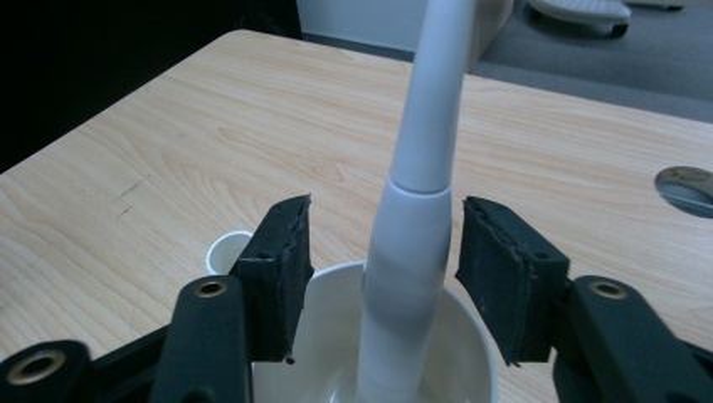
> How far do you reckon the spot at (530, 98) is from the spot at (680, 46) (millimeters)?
1746
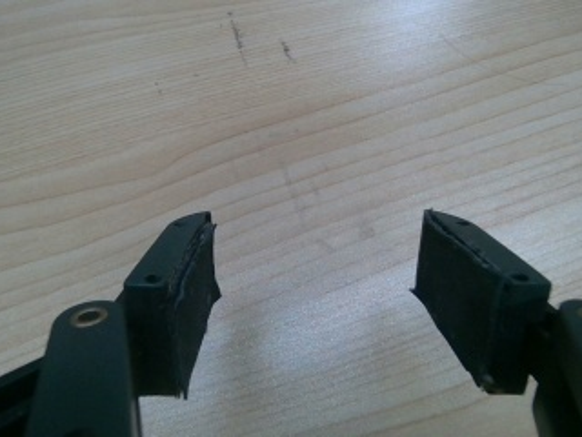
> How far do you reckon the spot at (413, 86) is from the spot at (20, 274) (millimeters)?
181
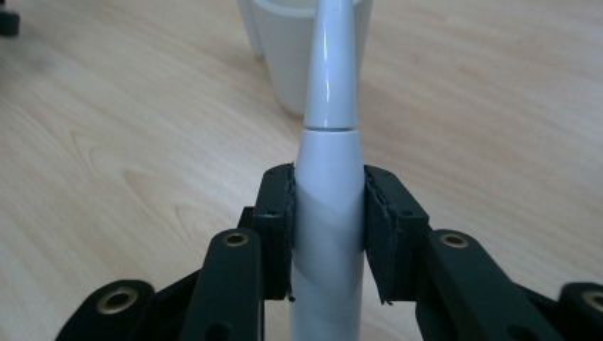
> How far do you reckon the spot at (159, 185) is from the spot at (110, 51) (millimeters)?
177
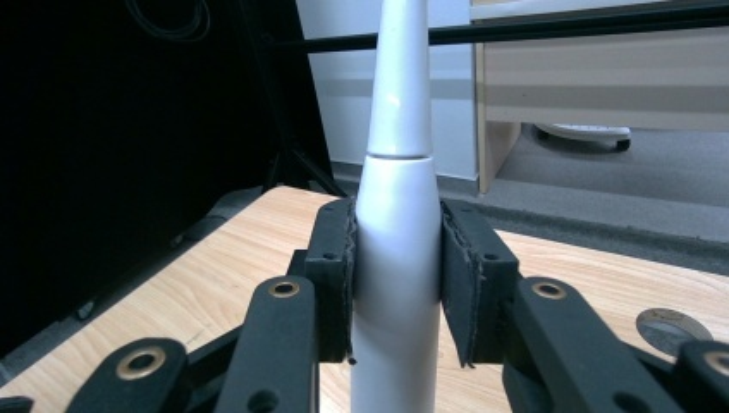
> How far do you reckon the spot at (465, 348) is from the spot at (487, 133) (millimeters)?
1601
